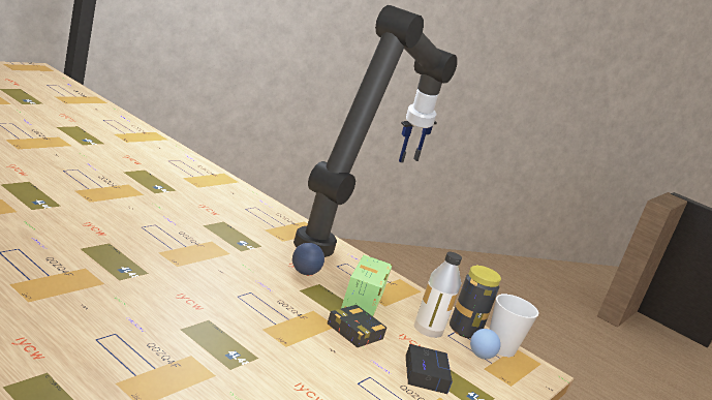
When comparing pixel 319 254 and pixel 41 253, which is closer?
pixel 41 253

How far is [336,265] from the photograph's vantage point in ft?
5.204

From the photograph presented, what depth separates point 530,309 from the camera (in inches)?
56.40

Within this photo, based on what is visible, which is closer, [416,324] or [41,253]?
[41,253]

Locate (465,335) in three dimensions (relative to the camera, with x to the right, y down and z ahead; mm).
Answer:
(216, 266, 1434)

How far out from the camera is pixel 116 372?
1.057 m

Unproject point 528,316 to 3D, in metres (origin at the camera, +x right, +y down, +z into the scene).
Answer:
(0.340, 0.230, 1.433)

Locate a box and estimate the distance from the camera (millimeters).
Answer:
[357, 326], 1312 millimeters

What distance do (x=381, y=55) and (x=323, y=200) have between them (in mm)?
331

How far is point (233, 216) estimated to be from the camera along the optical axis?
167.3 centimetres

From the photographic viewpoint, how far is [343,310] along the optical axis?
1.351 metres

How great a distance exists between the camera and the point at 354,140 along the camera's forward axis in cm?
154.4

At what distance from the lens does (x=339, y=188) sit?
1536 millimetres

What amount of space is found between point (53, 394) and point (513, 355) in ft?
2.752

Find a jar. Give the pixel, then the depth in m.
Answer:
(474, 301), 1.409 m

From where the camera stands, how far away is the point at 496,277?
1416 millimetres

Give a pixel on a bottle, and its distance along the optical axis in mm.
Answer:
(439,298), 1377 mm

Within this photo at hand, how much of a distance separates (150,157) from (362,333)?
2.829 feet

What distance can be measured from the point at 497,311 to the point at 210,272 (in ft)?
1.829
